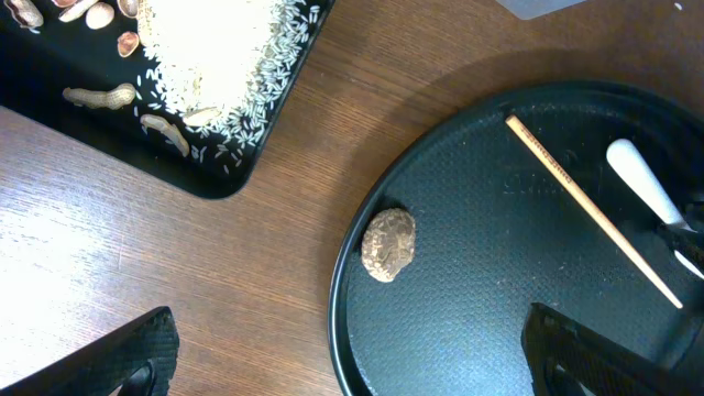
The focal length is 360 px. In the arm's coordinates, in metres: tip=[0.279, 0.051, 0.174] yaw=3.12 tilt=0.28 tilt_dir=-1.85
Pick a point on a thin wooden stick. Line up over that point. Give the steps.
Thin wooden stick: at (514, 122)
Spot straight below the gripper: (335, 197)
Error right in the image ~ 0.135 m
Error up in the image ~ 0.058 m
Image right, in the arm's axes = (cos(yaw), sin(yaw)) = (cos(3.12), sin(3.12)) = (-1.000, 0.022)
Image up, in the arm's axes = (-sin(yaw), cos(yaw)) = (-0.022, -1.000)
Move = error right * image right + error up * image up = 0.135 * (-1.000, 0.022) + 0.058 * (-0.022, -1.000) = (-0.136, -0.055) m
Target = tip + move = (0.279, 0.051) + (-0.136, -0.055) = (0.143, -0.004) m
Distance to move = sqrt((-0.136)**2 + (-0.055)**2) = 0.147 m
Already lined up (within 0.02 m)? 0.147 >= 0.02, so no
